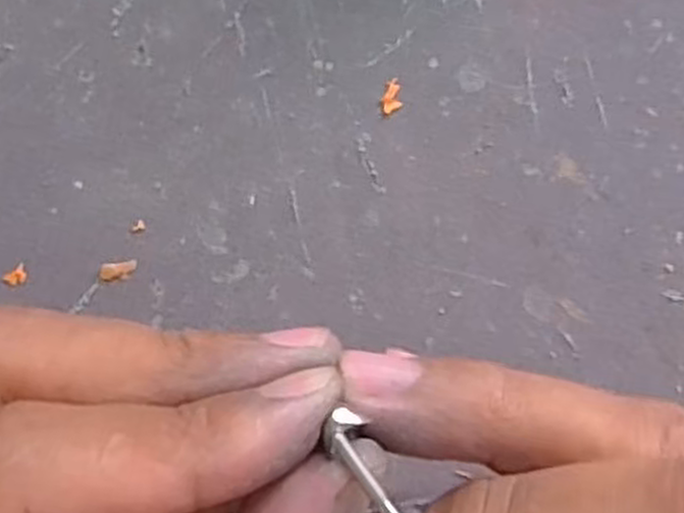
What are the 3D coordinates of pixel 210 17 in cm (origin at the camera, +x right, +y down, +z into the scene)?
(-3.1, -5.6, 18.3)

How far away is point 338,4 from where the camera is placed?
18.6cm

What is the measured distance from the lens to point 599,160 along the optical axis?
18.7cm

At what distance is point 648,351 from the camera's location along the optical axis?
0.184 meters

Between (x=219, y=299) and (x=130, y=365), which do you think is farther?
(x=219, y=299)

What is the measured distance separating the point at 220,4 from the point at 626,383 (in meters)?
0.124

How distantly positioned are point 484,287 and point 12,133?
0.112 metres

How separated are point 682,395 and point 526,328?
0.035 meters

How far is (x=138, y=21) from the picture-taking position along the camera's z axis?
182 millimetres

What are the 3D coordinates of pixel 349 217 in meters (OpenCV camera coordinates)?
(0.001, -0.009, 0.182)

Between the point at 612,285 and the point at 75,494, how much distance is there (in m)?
0.127

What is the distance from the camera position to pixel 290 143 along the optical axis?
0.183m

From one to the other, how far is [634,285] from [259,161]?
0.088 metres

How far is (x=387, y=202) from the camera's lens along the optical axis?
0.183 metres

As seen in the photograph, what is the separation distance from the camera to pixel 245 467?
108mm

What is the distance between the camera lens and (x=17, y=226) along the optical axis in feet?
0.578

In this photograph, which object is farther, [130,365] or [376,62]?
[376,62]

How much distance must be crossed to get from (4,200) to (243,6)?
0.070m

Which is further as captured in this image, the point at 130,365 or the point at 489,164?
the point at 489,164

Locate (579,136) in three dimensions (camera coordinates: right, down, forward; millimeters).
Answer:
(55, -28, 187)

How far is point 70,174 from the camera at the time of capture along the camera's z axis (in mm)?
178
